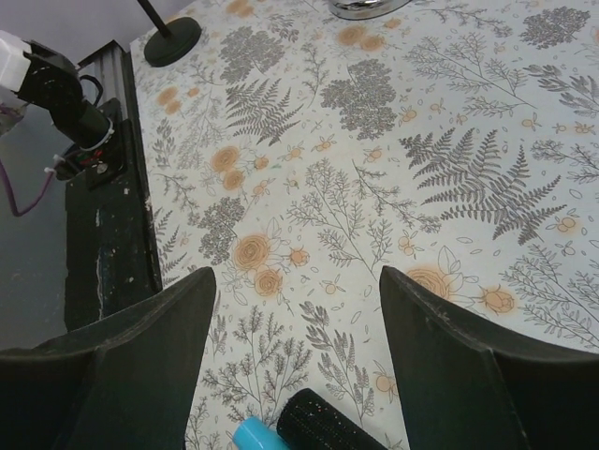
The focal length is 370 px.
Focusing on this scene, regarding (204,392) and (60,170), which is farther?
(60,170)

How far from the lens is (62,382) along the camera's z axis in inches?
2.18

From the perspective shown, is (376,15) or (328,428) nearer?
(328,428)

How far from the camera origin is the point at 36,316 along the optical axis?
17.94 inches

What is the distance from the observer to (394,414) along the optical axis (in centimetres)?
26.4

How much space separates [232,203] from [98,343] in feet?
1.164

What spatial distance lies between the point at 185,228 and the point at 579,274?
37.8cm

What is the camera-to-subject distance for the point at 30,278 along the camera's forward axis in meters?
0.497

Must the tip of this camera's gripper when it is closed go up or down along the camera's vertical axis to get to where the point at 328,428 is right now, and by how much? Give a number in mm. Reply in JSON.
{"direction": "down", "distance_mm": 116}

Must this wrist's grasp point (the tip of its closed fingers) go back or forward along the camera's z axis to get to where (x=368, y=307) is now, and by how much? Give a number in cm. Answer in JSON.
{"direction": "forward", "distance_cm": 15.9}

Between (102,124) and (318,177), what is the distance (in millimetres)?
380

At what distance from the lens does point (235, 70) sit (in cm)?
55.2

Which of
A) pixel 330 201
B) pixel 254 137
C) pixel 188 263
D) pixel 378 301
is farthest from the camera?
pixel 254 137

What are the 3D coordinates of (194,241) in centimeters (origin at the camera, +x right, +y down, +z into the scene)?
(-12.0, 1.4, 41.7)

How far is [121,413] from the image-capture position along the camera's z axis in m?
0.074

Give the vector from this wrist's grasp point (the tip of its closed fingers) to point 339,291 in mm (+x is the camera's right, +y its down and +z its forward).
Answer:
(36, 35, 176)

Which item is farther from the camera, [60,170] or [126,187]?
[60,170]

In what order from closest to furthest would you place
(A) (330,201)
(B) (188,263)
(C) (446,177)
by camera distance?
1. (C) (446,177)
2. (A) (330,201)
3. (B) (188,263)

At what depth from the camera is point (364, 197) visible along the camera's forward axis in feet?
1.187

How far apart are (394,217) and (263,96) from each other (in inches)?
10.57

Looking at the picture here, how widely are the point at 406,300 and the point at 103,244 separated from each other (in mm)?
461

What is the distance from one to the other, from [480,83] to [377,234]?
0.645 feet

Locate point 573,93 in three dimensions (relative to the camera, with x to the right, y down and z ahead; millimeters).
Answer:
(250, -124, 333)

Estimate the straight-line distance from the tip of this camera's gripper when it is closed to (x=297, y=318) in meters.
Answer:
0.188

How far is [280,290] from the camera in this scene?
0.347 metres

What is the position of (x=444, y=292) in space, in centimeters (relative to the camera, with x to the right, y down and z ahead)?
(11.5, 5.0, 29.2)

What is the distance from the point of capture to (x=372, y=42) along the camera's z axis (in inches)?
18.44
